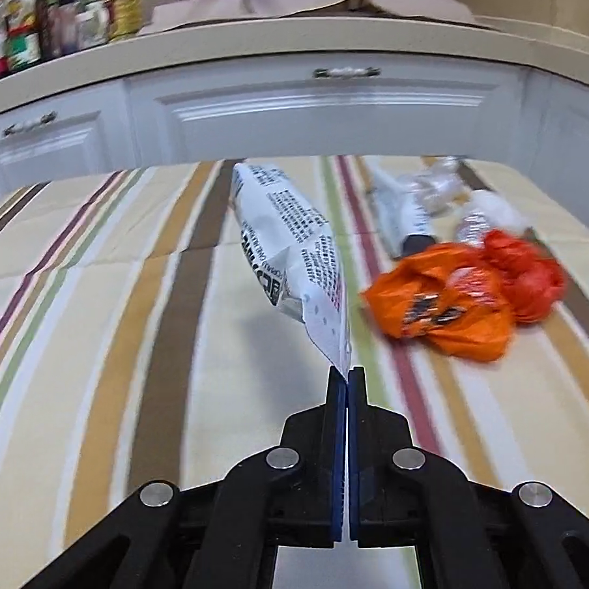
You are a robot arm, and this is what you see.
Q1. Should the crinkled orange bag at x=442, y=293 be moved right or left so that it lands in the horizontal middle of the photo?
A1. left

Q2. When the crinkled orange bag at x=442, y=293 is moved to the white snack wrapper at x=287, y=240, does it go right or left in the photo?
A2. left

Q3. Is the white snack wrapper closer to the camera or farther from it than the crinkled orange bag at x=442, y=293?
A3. closer

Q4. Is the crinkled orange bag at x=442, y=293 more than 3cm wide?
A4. yes

